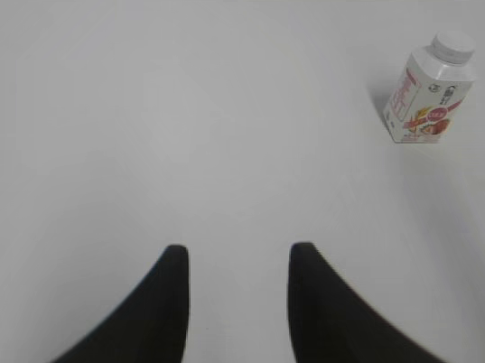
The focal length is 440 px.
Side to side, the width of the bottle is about 5.6cm.
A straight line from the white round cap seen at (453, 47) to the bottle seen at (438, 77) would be 2.6cm long.
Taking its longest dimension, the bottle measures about 10.8cm.
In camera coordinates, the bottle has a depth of 37.0cm.
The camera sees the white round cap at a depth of 36.5cm.
